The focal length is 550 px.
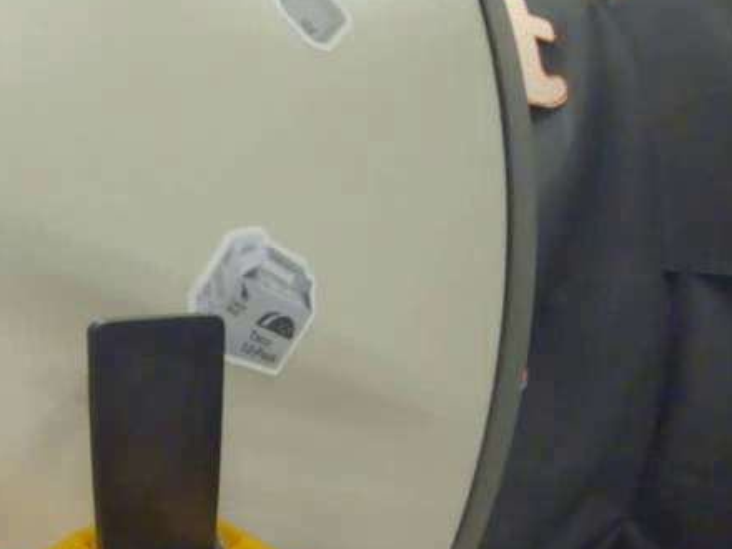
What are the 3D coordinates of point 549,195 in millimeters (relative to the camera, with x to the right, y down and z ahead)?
(345, -162, 923)

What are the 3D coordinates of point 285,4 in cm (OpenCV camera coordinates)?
(-2.2, -13.0, 20.0)

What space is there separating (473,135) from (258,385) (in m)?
0.172

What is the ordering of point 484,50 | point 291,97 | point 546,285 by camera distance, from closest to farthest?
point 291,97 → point 484,50 → point 546,285

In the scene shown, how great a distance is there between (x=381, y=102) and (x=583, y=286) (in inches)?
32.34

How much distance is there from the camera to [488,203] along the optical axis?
0.874 ft

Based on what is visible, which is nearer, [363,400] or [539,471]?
[363,400]

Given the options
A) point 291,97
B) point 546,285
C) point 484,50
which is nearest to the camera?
point 291,97

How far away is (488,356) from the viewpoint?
0.275 m

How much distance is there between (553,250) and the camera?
925mm

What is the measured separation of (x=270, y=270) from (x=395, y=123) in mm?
99

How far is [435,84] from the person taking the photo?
0.818 ft

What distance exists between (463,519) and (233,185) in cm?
24.7

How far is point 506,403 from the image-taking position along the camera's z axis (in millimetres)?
283

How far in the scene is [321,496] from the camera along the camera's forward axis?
240mm

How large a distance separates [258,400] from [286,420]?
0.060 feet

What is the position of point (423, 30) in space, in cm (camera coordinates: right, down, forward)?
(4.1, -13.7, 24.6)

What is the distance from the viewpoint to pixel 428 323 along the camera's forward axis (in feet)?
0.839

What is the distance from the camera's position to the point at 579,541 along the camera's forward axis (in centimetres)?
98.3

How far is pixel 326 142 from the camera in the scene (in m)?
0.219

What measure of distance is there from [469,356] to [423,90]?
148mm

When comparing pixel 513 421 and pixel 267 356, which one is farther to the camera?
pixel 513 421
